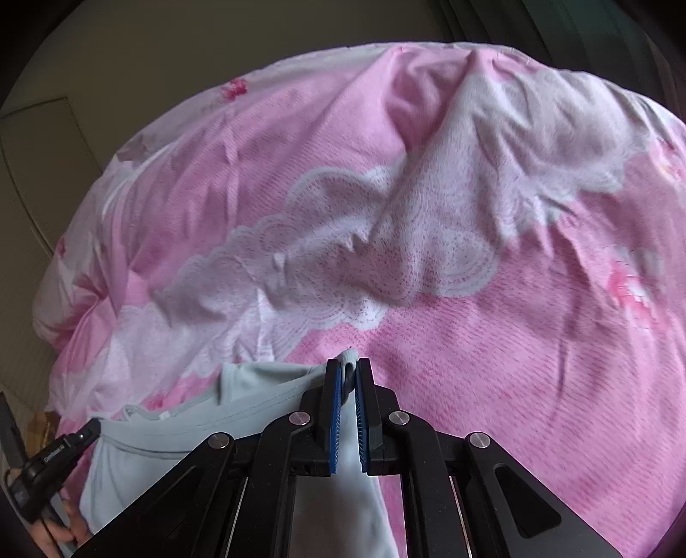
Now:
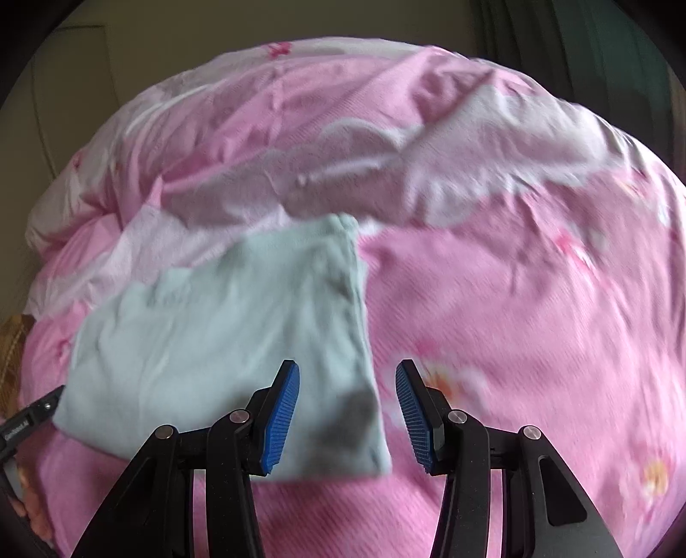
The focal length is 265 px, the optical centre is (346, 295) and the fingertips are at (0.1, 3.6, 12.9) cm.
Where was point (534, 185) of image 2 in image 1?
[568, 204]
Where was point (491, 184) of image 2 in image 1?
[518, 217]
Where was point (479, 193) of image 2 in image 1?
[504, 236]
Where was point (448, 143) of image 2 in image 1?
[445, 174]
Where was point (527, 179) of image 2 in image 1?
[559, 197]
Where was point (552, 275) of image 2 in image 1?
[610, 351]
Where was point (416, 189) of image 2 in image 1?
[419, 253]
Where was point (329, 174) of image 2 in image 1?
[309, 249]
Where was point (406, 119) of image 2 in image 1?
[387, 150]
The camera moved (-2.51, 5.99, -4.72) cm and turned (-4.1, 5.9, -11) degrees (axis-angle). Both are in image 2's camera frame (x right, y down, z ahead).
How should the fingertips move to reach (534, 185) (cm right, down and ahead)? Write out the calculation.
Same point in image 1: (568, 204)
Lens distortion: too large to triangulate
Depth ≈ 18.3 cm
Right of the camera ≈ 17.2 cm
Down from the camera ≈ -10.1 cm
From the fingertips = (right, down, depth) - fingertips = (17.2, -10.1, 18.3) - (0.1, 3.6, 12.9) = (17.1, -13.7, 5.4) cm
Between the fingers? no
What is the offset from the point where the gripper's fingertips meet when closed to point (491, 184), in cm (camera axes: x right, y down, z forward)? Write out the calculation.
Same point in image 1: (518, 217)
Lens distortion: too large to triangulate
Depth ≈ 19.1 cm
Right of the camera ≈ 12.7 cm
Down from the camera ≈ -9.7 cm
From the fingertips = (right, down, depth) - fingertips = (12.7, -9.7, 19.1) - (0.1, 3.6, 12.9) = (12.6, -13.3, 6.2) cm
Between the fingers? no
